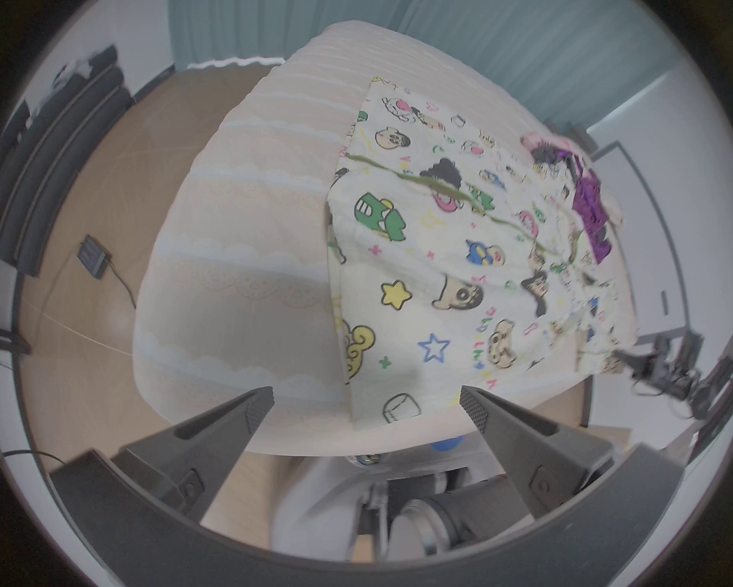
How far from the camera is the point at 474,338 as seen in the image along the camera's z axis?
0.157 meters

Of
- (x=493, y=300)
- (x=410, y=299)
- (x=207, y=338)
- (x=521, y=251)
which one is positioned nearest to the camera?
(x=207, y=338)

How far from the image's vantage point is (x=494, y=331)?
0.543 feet

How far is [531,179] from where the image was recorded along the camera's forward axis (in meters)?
0.293

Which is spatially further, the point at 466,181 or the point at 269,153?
the point at 466,181

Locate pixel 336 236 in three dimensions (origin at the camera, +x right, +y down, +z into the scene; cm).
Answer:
(-2.1, -4.0, 13.5)

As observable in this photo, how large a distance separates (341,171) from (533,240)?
263 millimetres

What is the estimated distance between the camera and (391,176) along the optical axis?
163mm

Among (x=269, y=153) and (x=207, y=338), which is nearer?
(x=207, y=338)

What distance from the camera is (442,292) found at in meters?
0.155

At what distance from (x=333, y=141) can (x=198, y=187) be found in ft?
0.449

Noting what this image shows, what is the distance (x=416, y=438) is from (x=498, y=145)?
497 millimetres

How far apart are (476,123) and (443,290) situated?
410mm

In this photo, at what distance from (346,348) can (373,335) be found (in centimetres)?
2.1

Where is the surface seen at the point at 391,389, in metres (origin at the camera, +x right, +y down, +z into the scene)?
(0.018, 0.066, 0.129)

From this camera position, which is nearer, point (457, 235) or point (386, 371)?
point (386, 371)

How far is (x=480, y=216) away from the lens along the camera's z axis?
0.189m

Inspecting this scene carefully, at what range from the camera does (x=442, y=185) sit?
0.181m

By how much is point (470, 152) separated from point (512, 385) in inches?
12.60

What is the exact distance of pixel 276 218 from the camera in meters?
0.136

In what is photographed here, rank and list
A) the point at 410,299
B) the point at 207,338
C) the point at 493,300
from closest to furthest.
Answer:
the point at 207,338, the point at 410,299, the point at 493,300

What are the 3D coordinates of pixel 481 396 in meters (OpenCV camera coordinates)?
(0.050, 0.045, 0.073)

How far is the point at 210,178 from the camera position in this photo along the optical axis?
130mm
